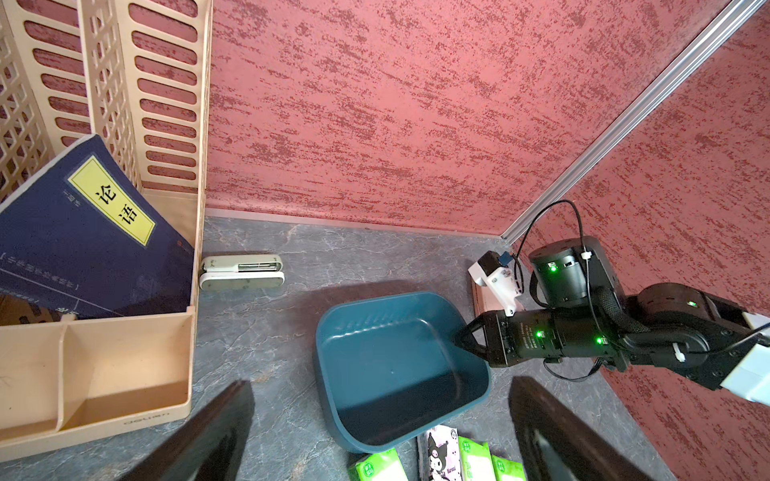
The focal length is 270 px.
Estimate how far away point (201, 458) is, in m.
0.070
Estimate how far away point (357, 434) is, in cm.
33.2
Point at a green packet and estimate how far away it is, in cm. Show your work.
Position in the image: (381, 461)
Opposite edges: (353, 464), (401, 464)
Apparent size = 401 − 353 = 48 px
Real size ≈ 5.6 cm
Depth = focal length × real size / apparent size = 270 × 5.6 / 48 = 31.5 cm
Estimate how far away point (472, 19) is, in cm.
38.9
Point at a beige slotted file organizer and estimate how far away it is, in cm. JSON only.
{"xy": [105, 64], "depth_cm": 25.6}
